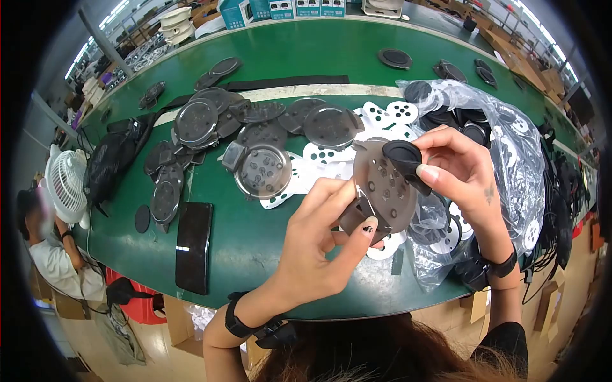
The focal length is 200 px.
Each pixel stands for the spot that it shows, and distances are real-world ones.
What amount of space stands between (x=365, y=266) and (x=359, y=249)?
0.137 meters

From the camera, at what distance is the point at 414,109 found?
31.9cm

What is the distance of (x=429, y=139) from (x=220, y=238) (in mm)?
311

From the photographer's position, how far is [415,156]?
165 millimetres

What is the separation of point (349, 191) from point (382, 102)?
0.283 meters

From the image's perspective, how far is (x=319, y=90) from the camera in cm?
36.3

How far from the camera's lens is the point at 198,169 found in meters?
0.322

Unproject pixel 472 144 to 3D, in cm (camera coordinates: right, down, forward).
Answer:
(14.1, -4.4, 12.9)

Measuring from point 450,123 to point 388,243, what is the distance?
0.275 metres

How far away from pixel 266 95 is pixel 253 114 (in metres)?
0.083

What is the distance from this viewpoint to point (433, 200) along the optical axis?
0.624 feet

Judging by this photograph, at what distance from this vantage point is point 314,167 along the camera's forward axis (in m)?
0.303

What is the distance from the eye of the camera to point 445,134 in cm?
14.2

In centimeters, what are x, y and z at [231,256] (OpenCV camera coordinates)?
(-13.0, 9.9, 27.4)

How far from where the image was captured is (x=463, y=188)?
0.130 metres

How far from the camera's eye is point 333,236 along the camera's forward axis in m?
0.184

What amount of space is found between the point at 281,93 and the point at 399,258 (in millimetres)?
375

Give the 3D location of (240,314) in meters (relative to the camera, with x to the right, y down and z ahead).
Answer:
(-0.087, 0.141, 0.183)
